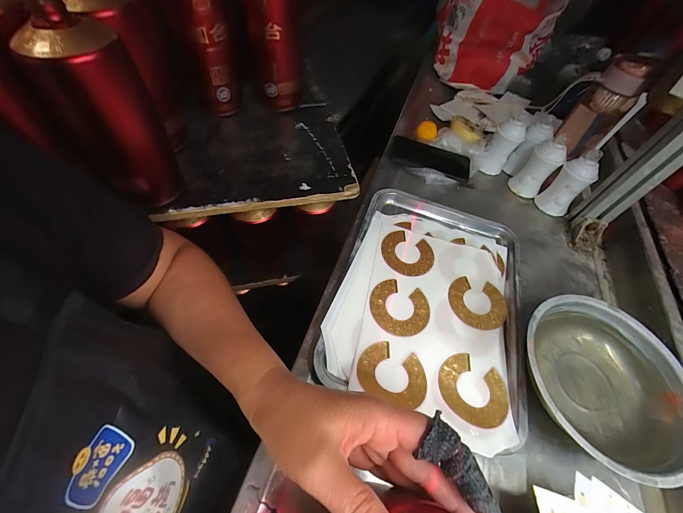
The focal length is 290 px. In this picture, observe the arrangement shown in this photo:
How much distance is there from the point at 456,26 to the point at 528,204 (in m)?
0.517

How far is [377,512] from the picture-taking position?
5.96 inches

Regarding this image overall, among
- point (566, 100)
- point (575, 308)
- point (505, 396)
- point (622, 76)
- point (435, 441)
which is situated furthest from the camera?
point (566, 100)

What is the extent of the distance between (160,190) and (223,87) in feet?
0.722

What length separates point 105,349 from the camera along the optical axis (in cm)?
18.9

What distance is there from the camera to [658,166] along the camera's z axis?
427mm

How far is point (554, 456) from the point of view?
33.5 centimetres

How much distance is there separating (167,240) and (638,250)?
739 mm

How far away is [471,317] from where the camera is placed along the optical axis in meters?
0.415

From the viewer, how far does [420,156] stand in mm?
633

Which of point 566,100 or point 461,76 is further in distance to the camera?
point 461,76

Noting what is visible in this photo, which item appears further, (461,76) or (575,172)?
(461,76)

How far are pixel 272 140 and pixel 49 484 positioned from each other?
1.429 ft

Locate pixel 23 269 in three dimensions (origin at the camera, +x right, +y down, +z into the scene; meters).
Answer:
(-0.159, 0.007, 0.146)

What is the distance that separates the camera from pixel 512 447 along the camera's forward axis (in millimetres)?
317

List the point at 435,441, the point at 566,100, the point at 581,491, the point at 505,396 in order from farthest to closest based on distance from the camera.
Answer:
the point at 566,100, the point at 505,396, the point at 581,491, the point at 435,441

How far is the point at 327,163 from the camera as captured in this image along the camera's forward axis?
0.452 metres

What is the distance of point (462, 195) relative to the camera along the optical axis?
22.67 inches

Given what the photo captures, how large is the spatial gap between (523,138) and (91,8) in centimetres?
66.6

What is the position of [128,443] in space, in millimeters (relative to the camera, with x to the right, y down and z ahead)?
(-138, 121, 189)

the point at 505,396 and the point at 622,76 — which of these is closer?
the point at 505,396

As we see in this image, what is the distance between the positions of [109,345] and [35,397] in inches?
2.10

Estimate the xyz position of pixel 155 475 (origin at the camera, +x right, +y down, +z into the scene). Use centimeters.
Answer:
(-13.4, 15.7, 21.0)
